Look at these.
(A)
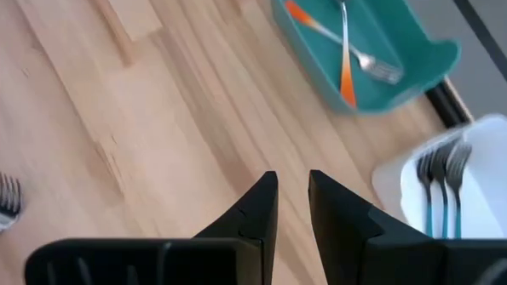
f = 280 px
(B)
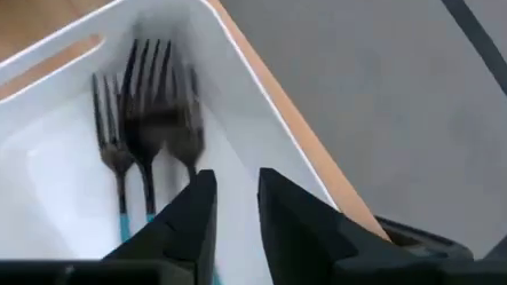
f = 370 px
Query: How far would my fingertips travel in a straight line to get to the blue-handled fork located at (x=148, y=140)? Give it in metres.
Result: 0.110
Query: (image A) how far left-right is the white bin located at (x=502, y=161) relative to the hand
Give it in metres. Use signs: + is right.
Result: 0.245
